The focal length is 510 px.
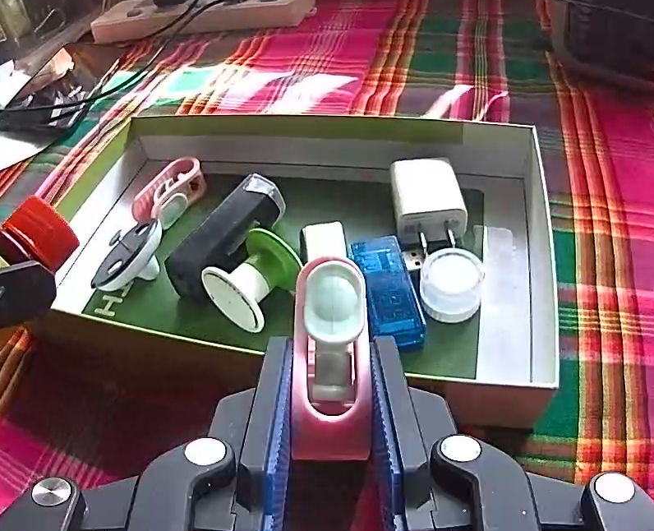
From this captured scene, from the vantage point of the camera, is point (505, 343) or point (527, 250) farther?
point (527, 250)

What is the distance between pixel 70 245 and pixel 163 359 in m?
0.06

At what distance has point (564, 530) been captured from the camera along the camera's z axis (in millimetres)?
65

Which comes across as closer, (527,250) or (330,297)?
(330,297)

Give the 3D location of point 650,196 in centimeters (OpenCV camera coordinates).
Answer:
(18.5, -3.6, 24.5)

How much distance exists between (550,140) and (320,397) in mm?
250

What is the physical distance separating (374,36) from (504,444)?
0.36m

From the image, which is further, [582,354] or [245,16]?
[245,16]

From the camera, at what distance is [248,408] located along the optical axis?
0.312 ft

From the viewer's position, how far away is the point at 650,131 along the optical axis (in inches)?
11.28

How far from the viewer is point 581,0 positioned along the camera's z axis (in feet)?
0.95

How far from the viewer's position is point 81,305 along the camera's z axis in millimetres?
239

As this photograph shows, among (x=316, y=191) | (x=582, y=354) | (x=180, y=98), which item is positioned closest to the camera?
(x=582, y=354)

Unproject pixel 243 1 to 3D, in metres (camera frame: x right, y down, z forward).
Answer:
(-0.084, -0.262, 0.450)

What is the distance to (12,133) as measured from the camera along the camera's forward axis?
1.150ft

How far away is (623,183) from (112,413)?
0.957 ft

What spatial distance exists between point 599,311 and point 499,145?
101 mm

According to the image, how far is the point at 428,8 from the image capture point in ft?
1.48

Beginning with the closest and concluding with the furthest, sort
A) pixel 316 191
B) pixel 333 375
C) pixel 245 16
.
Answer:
pixel 333 375
pixel 316 191
pixel 245 16

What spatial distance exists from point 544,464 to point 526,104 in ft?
0.80

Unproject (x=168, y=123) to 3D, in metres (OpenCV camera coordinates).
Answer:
(-0.098, -0.086, 0.292)

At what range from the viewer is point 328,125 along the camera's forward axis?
26.7cm

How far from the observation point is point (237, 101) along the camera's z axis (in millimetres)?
356
